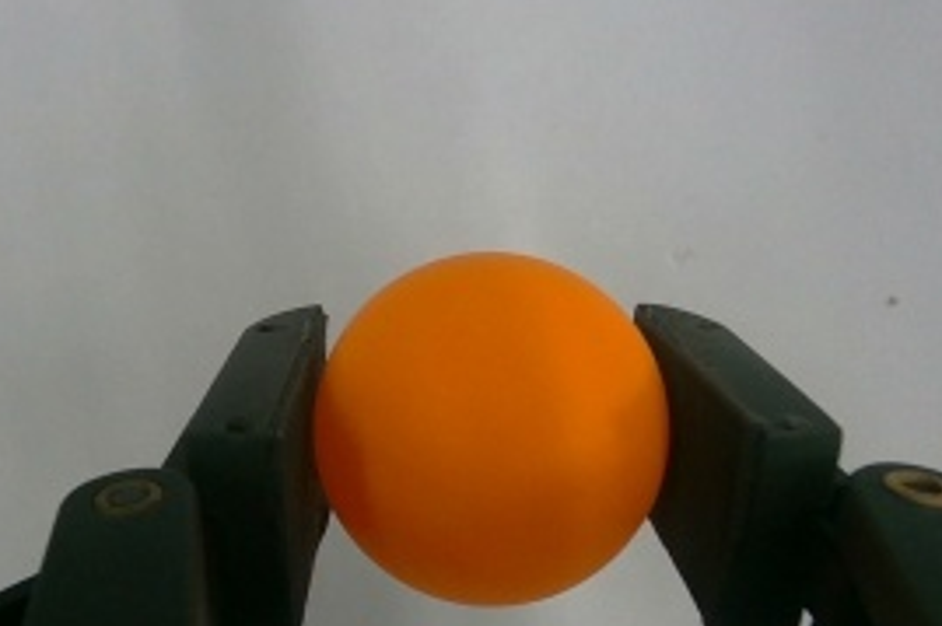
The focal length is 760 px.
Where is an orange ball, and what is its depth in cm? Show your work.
Location: (492, 414)
Opposite edges: (367, 304), (615, 551)
Size in the image = √((615 − 367)² + (551 − 304)²) = 350 px
True size ≈ 4.2 cm
Distance = focal length × true size ÷ size in the image = 760 × 4.2 ÷ 350 = 9.1 cm
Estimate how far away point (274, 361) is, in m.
0.093
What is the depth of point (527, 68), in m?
0.178
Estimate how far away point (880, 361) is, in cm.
17.8
